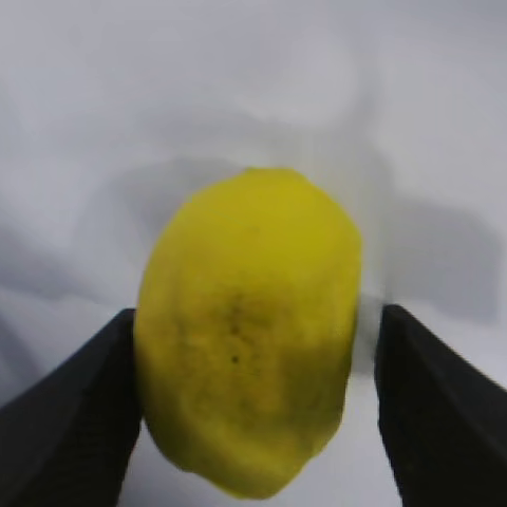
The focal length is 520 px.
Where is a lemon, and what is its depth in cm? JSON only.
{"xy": [250, 326], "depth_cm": 8.7}
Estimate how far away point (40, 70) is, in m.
0.127
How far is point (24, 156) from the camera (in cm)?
13.5
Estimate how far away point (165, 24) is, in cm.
11.5
